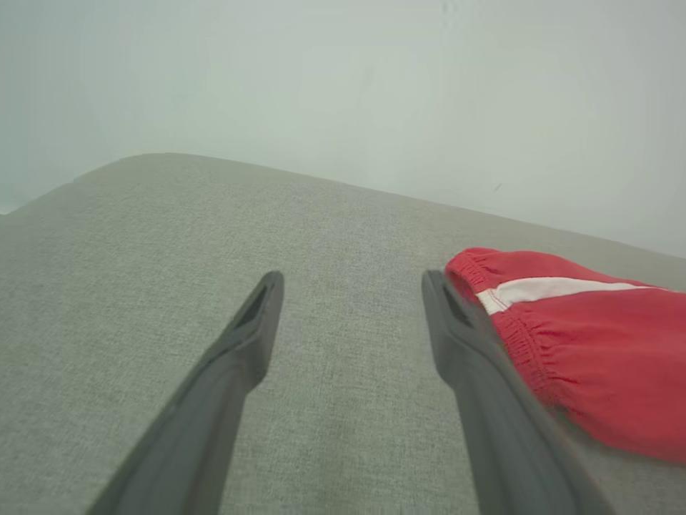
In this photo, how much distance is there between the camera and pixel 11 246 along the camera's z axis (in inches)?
10.73

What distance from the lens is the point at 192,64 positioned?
590 mm

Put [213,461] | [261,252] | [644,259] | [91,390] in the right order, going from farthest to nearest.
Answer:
[644,259]
[261,252]
[91,390]
[213,461]

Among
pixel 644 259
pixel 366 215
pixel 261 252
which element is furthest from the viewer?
pixel 644 259

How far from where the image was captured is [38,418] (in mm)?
169

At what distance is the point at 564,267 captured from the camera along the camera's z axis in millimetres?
264

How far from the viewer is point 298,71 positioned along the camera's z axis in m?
0.585

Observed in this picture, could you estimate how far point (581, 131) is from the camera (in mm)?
589

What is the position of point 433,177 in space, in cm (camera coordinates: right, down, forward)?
(16.9, -14.8, 65.3)

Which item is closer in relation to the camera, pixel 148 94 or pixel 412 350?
pixel 412 350

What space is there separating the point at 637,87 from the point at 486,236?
42.9cm

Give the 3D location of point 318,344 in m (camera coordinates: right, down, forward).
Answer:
(-0.016, 0.057, 0.227)

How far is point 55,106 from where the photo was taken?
0.636 m

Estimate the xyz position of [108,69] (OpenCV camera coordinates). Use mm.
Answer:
(-401, -323, 599)

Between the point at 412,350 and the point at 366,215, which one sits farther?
the point at 366,215

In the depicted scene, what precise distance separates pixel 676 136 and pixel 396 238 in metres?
0.597

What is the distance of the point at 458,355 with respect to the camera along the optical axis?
7.8cm

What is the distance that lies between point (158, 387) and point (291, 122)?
53.4 centimetres

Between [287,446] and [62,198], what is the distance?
1.144 ft

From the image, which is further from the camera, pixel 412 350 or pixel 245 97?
pixel 245 97

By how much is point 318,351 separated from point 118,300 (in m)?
0.140

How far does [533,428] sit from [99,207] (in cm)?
39.0

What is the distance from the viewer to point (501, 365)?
0.070 meters
